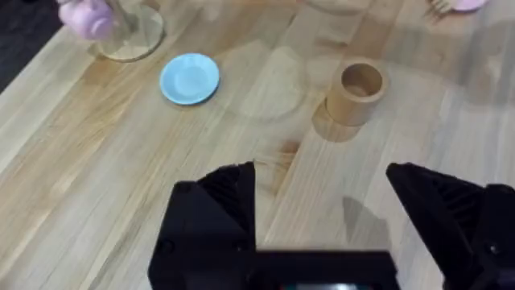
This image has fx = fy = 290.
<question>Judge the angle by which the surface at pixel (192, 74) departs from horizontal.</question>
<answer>roughly 3 deg</answer>
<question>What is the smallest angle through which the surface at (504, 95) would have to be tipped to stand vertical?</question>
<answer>roughly 90 deg</answer>
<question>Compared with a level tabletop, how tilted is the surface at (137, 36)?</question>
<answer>roughly 3 deg</answer>
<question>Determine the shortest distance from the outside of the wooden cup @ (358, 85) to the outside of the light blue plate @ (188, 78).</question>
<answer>roughly 5 inches</answer>
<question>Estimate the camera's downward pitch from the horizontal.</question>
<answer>roughly 68 deg</answer>
